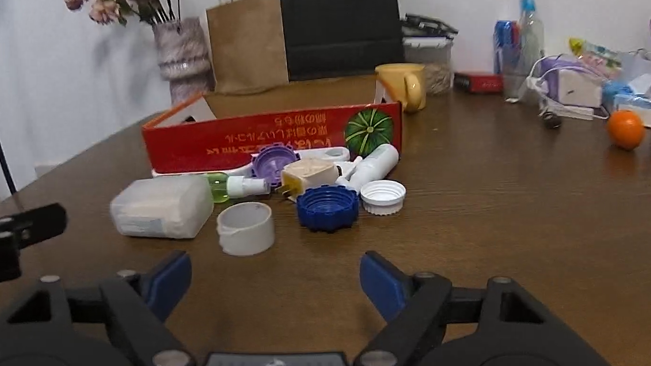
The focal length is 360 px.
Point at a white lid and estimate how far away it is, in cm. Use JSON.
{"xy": [383, 197], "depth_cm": 30.9}
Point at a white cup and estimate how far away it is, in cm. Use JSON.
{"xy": [246, 227], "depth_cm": 27.3}
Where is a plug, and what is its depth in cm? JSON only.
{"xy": [306, 178], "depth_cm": 32.7}
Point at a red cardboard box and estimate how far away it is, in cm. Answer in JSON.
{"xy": [270, 139], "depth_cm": 42.2}
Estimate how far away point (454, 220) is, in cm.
27.7
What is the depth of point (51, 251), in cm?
32.0
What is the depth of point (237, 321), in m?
0.213
